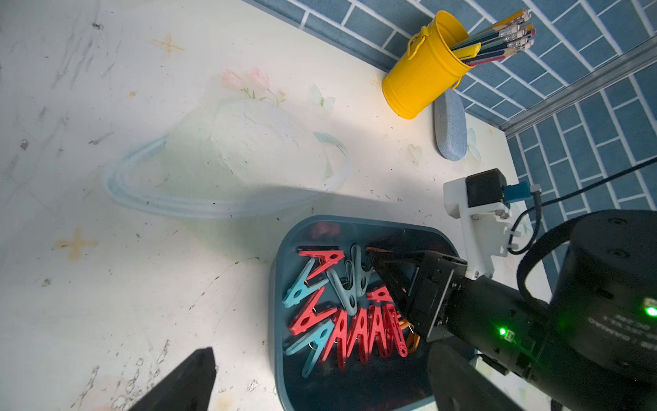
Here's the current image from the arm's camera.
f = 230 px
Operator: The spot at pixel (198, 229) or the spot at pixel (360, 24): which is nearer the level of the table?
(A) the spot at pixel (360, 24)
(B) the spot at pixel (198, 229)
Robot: B
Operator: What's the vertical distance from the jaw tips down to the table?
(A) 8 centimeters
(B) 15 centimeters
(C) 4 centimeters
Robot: B
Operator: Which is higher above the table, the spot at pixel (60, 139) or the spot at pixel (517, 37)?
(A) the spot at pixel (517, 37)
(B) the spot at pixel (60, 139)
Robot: A
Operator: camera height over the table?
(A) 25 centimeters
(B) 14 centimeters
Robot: A
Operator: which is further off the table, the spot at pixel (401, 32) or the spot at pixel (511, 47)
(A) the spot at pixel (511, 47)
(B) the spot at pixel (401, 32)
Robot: A
